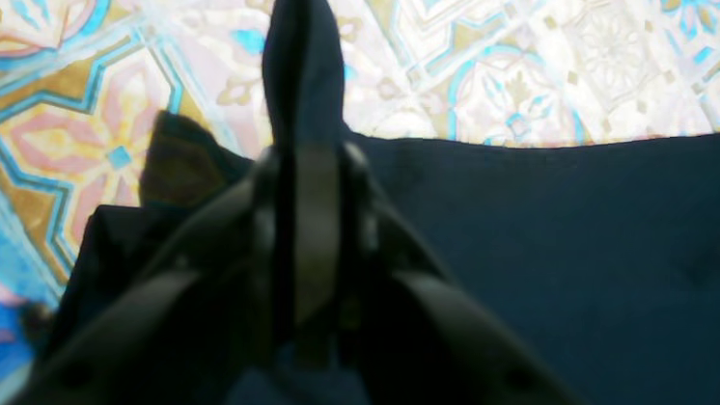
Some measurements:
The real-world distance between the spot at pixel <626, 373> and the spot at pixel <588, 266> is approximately 0.057 metres.
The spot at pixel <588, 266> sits 0.271 metres from the camera.
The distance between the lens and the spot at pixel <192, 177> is 0.206 metres.
